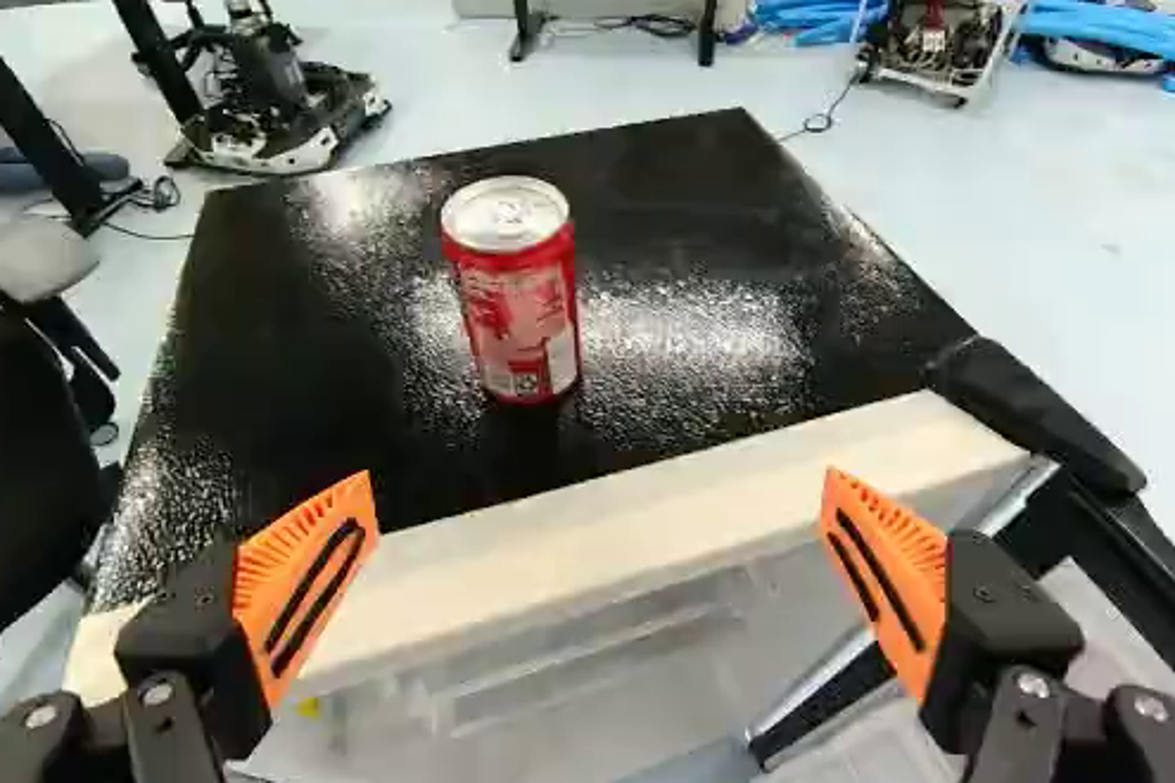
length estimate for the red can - 11.2 cm
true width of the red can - 5.0 cm
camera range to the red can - 24.5 cm
